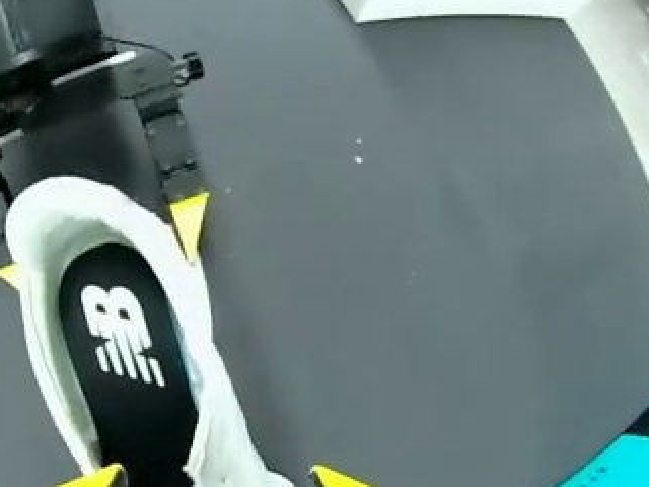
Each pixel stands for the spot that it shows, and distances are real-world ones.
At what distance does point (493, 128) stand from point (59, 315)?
33.6 cm

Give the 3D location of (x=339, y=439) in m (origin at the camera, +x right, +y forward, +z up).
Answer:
(0.013, 0.247, -0.119)

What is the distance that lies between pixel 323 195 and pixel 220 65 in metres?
0.120

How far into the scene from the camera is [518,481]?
27.2cm

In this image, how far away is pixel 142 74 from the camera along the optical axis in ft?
0.566

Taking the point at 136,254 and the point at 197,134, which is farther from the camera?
the point at 197,134

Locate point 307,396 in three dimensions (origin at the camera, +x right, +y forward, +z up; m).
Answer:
(-0.009, 0.248, -0.091)

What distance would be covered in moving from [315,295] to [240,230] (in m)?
0.061

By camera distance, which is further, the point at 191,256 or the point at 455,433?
the point at 455,433

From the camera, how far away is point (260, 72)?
0.952 ft

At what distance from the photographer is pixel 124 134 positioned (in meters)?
0.257

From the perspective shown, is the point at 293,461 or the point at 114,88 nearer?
the point at 114,88

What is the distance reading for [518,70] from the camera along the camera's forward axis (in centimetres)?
35.8

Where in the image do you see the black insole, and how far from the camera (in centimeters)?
[120, 350], 19.2 centimeters

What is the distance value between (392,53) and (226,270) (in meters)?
0.218

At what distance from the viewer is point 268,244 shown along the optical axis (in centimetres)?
26.2

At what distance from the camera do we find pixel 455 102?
32.5 cm

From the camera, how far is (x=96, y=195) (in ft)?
0.490
